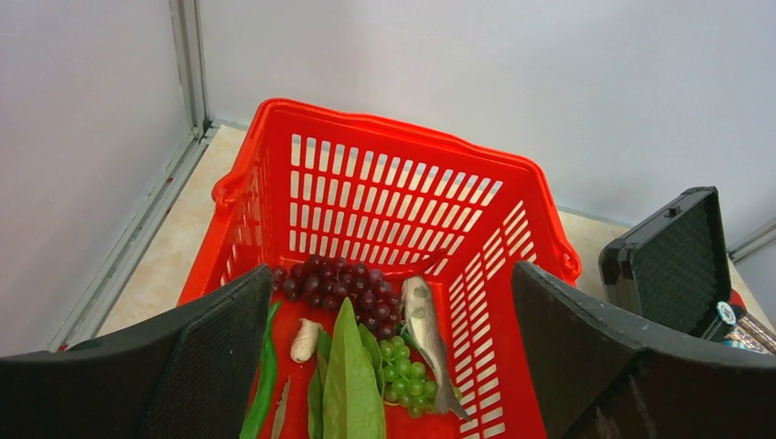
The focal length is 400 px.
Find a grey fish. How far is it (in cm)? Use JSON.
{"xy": [415, 290], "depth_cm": 52.4}
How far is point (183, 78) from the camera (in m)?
0.638
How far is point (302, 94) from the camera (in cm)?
68.6
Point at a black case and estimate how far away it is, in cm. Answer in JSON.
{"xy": [663, 262], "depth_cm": 57.6}
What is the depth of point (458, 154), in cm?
43.5
